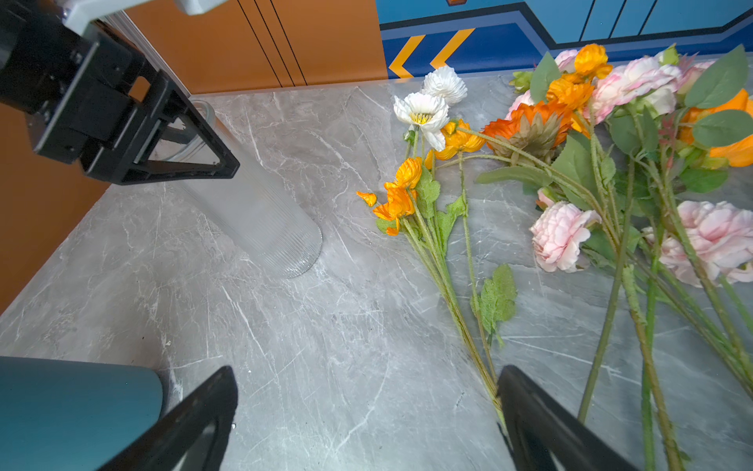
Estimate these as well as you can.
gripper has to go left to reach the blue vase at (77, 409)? yes
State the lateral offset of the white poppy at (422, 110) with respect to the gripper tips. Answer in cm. 7.1 cm to the right
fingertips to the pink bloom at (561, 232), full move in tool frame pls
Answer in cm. 18.3 cm to the right, 2.7 cm down, 15.3 cm forward
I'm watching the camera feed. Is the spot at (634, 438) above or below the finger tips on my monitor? below
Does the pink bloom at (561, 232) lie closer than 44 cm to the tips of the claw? yes
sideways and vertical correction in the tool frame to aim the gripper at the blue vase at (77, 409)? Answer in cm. 25.7 cm to the left, 15.4 cm down
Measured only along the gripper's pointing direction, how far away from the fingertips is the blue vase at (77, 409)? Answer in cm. 8.2 cm
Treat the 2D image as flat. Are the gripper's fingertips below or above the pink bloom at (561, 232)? below
